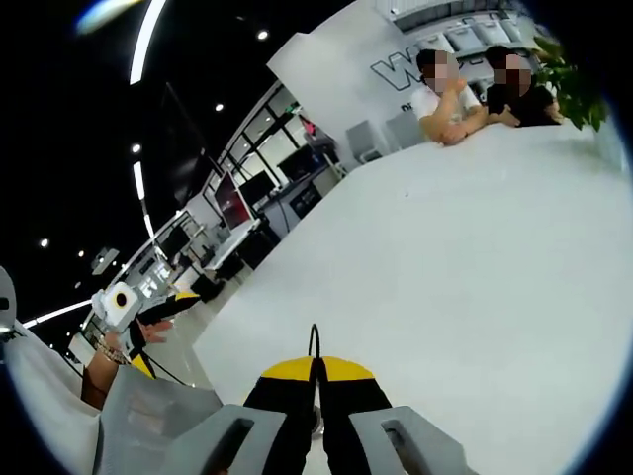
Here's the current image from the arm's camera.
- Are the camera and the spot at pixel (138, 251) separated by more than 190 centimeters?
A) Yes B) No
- A)
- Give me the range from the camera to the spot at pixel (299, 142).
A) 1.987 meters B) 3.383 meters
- B)
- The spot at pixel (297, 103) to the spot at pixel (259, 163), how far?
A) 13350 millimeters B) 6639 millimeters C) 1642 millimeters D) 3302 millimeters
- C)
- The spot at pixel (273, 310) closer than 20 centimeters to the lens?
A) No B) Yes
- A)
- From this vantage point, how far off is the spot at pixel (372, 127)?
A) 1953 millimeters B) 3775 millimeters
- A)
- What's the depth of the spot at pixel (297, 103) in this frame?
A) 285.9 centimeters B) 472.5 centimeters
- A)
